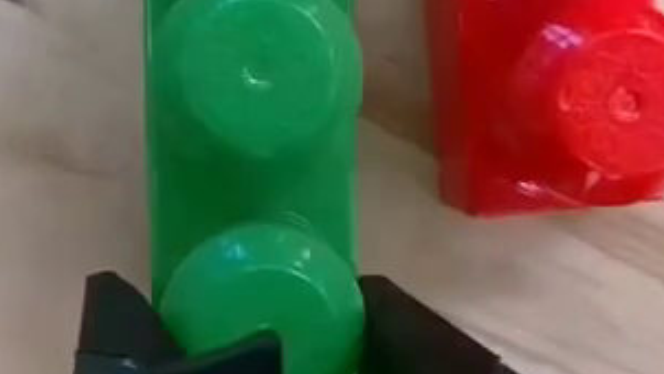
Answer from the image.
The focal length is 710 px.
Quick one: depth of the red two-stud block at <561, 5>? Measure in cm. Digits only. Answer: 10.0
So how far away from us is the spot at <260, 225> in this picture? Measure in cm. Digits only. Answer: 8.6
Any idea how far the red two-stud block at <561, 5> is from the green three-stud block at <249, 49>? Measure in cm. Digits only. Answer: 4.6
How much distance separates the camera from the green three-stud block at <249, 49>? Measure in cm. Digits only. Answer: 8.2
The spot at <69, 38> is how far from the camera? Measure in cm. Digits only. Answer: 12.0
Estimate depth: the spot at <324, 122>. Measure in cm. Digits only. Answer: 8.4
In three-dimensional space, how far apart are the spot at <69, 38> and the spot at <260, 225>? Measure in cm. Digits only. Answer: 5.8
